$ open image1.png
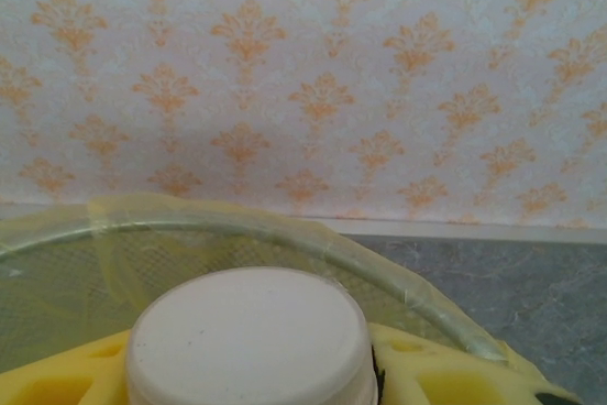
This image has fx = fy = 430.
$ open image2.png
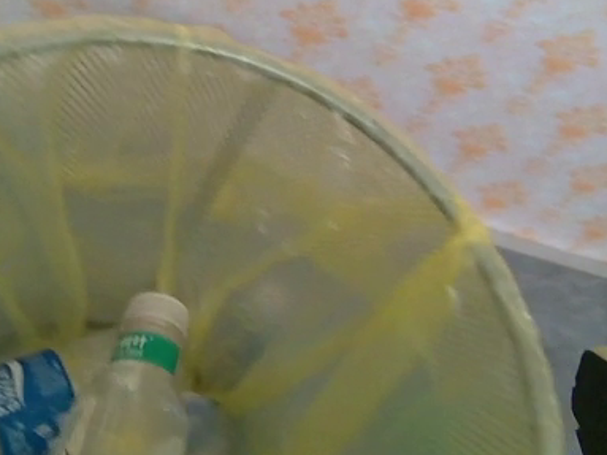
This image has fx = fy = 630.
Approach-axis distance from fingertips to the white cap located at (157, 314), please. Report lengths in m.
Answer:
approx. 0.231 meters
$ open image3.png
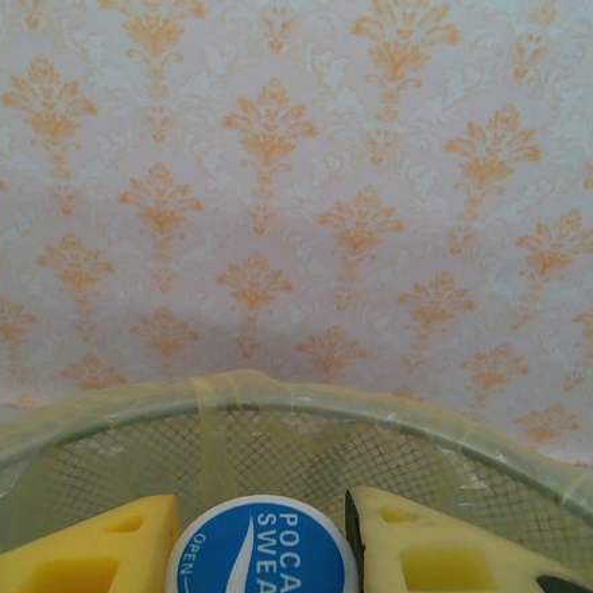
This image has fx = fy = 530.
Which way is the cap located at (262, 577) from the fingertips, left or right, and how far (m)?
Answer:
0.001 meters to the left
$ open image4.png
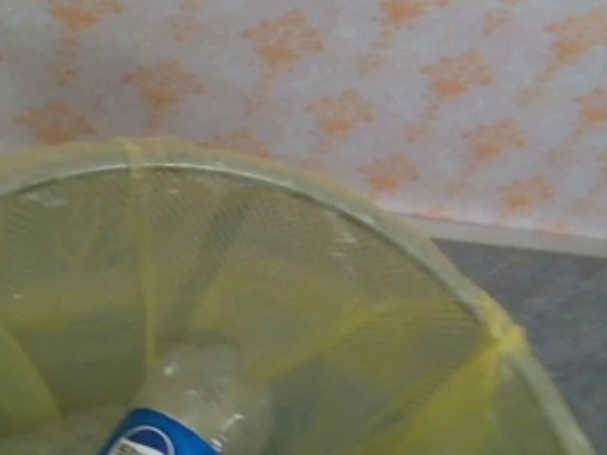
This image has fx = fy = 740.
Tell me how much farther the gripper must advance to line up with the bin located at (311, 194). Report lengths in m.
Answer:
approx. 0.175 meters
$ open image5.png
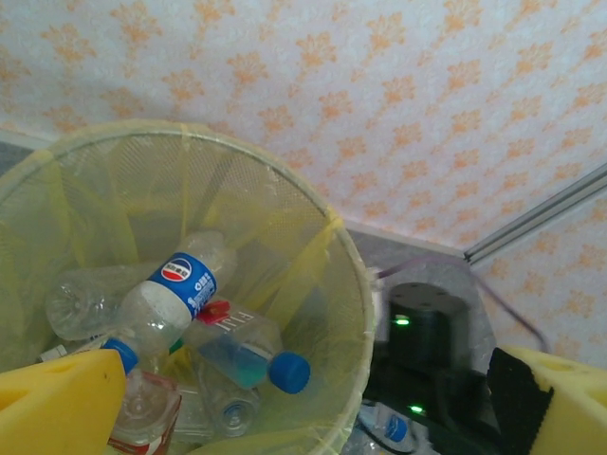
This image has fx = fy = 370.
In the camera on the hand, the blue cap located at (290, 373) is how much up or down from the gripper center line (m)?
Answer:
0.175 meters down
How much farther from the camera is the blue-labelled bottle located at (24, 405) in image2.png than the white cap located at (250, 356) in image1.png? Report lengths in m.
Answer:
0.294 meters
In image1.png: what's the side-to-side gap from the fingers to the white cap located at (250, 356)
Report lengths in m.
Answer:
0.002 meters to the left
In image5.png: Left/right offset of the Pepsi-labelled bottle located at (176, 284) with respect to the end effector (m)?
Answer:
0.116 meters to the left
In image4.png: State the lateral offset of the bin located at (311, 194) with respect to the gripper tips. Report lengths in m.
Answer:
0.008 meters to the right
